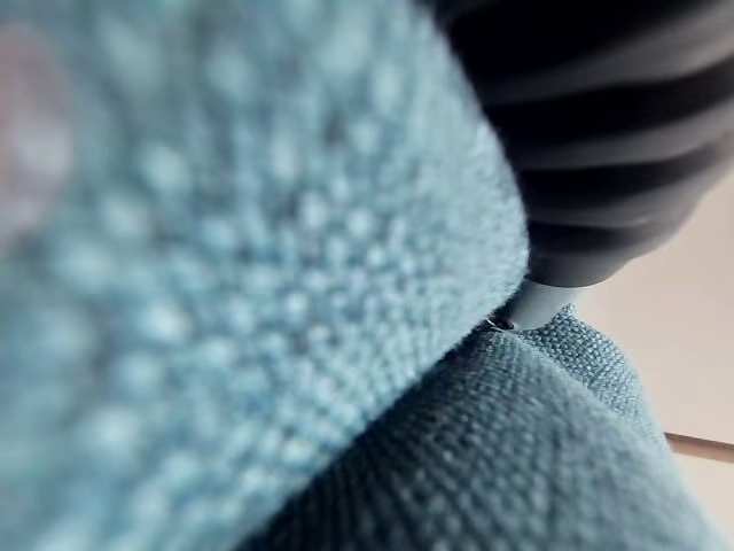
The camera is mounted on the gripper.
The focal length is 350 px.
Point (467, 396) is how far from the camera in mm? Number only. -> 68
Is the gap between the camera and point (554, 335) smaller than 200 mm? True or false? -> true
Depth to point (516, 158), please. Measure in mm. Number only. -> 66
